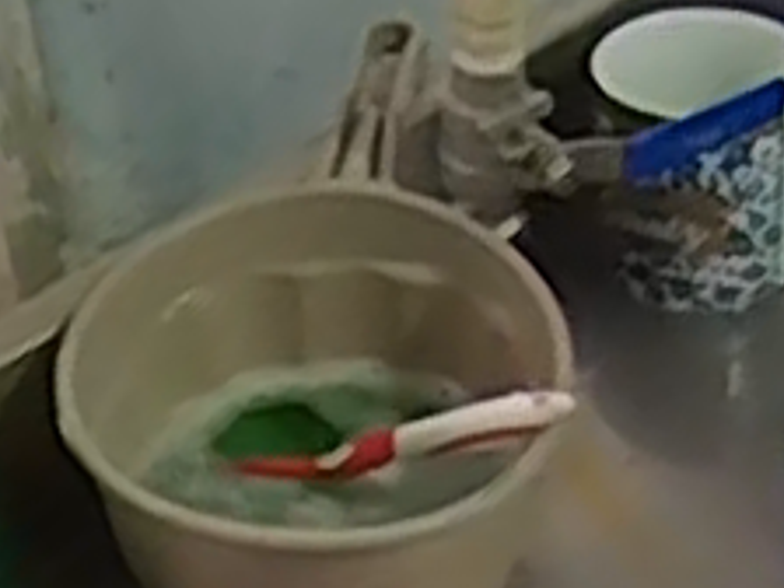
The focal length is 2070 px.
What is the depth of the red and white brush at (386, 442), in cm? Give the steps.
Opposite edges: (249, 476), (573, 395)
Physical span across the view ≈ 11.5 cm
Span in pixels = √((573 − 249)² + (476 − 395)²) = 334 px
Depth = focal length × physical span / span in pixels = 2070 × 11.5 / 334 = 71.3 cm
